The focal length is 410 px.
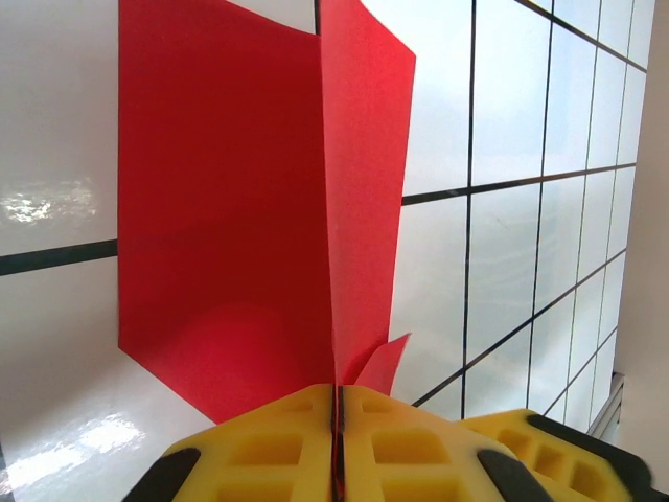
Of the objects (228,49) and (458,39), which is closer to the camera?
(228,49)

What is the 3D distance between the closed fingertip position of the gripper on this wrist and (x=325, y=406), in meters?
0.017

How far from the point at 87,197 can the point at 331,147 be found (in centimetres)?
7.5

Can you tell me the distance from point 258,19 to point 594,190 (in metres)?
0.360

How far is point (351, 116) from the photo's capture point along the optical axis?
14.3 cm

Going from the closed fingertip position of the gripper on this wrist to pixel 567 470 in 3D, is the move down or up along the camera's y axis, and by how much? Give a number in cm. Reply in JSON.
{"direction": "down", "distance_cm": 3.8}

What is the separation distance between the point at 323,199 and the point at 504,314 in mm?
178

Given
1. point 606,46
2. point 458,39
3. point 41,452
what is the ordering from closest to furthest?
point 41,452 → point 458,39 → point 606,46

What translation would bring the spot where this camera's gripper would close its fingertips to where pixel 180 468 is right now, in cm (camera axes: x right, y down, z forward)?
(-2.3, -0.4, -3.5)

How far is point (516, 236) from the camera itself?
0.856 ft

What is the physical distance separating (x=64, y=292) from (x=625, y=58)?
1.606 feet

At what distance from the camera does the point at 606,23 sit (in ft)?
1.096

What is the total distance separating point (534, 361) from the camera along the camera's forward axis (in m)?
0.314

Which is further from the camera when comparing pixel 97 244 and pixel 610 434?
pixel 610 434

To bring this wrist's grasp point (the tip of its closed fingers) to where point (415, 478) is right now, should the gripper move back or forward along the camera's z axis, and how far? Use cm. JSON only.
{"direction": "back", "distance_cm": 3.7}

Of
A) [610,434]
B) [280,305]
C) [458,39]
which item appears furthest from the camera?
[610,434]

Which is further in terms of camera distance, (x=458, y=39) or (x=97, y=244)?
(x=458, y=39)

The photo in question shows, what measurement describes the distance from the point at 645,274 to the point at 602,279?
0.189 metres

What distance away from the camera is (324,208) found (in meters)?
0.138

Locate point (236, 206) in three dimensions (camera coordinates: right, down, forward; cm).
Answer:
(-2.7, -1.3, 11.6)

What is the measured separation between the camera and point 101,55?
0.091 m

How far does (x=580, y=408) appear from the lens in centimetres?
43.6

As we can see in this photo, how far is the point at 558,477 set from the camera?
0.451ft

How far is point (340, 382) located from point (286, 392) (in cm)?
2.6

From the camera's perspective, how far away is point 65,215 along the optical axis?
9.0cm

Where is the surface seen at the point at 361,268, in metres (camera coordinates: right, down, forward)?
(0.011, 0.006, 0.156)

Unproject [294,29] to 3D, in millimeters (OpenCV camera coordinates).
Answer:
(-12, -68, 125)
